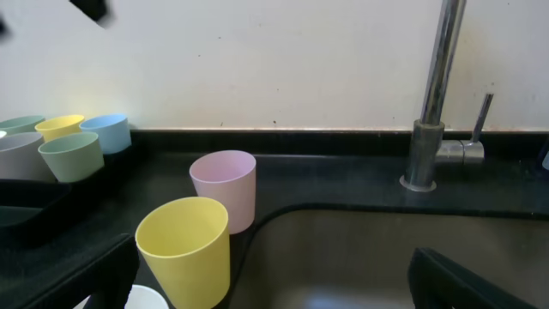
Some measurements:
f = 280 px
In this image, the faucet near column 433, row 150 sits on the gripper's right.
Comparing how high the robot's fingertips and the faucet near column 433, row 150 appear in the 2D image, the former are lower.
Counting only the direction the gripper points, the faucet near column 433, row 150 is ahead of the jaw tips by 0.26 m.
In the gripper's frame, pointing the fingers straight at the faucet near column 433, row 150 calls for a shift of 0.20 m to the right and 0.09 m down.
